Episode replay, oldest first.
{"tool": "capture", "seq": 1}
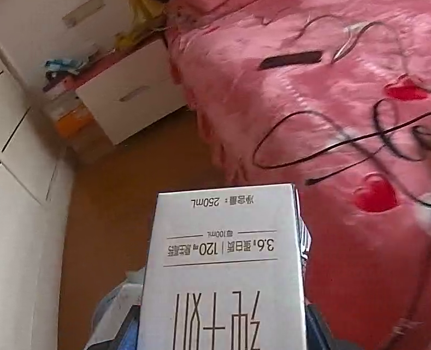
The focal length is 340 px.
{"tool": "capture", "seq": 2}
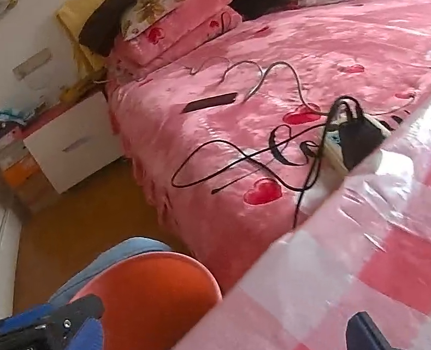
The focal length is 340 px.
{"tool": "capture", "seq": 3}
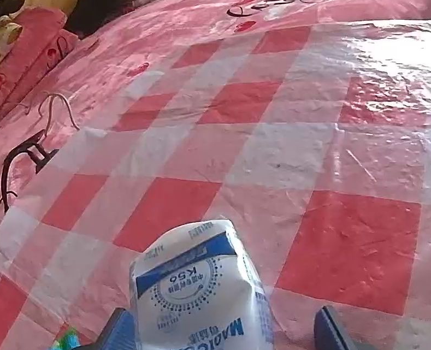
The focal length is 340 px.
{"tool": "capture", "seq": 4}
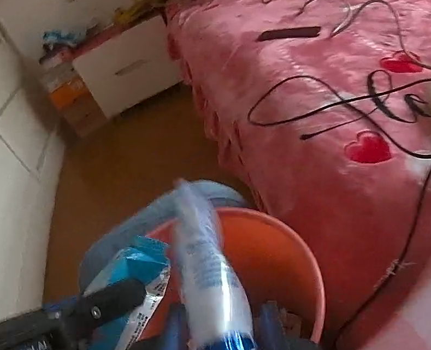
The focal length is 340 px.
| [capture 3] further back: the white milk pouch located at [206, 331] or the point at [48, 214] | point at [48, 214] |
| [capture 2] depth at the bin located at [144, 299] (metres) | 0.4 |
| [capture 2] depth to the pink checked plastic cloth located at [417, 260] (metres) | 0.2 |
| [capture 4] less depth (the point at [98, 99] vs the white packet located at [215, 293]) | white packet located at [215, 293] |
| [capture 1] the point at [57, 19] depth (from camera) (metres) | 1.7 |
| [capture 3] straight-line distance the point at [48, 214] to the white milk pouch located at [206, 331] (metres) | 0.2 |
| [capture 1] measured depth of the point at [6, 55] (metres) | 1.7 |
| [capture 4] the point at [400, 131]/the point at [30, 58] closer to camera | point at [400, 131] |
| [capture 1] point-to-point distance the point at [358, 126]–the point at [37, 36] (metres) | 2.0 |
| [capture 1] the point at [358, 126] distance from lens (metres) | 0.4 |
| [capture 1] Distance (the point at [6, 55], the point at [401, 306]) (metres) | 2.2 |
